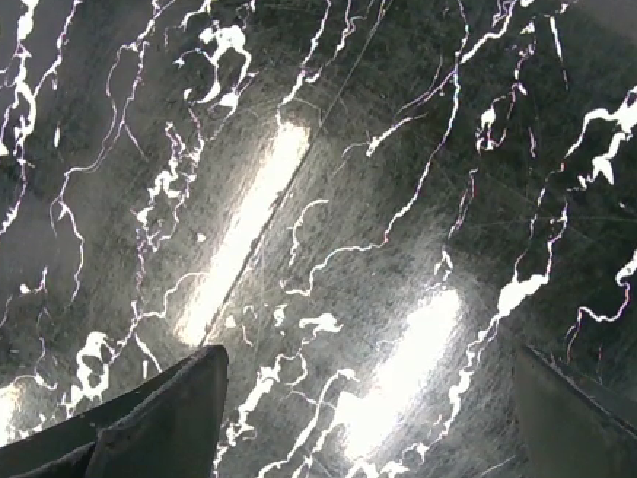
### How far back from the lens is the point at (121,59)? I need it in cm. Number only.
32.2

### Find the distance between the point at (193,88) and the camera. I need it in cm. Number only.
31.1

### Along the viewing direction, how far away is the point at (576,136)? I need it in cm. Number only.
25.4

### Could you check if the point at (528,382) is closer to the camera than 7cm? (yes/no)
No

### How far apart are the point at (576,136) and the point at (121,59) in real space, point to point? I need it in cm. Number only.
23.7

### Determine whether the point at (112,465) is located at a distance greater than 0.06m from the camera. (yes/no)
Yes

